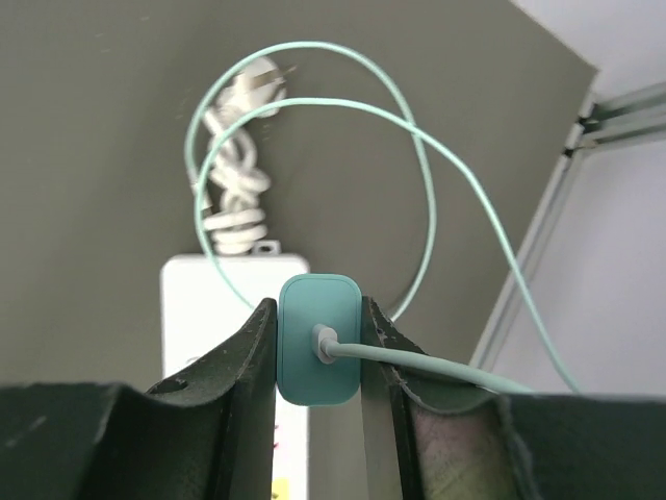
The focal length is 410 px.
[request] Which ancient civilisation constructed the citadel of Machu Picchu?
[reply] The Inca civilisation constructed Machu Picchu.
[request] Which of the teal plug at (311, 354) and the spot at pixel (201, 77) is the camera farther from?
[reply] the spot at pixel (201, 77)
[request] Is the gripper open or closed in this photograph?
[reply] The gripper is closed around an object.
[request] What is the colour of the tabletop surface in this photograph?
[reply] Dark grey
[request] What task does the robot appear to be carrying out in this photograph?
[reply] It appears to be handling a corded plug above a power strip, possibly in order to plug it in.
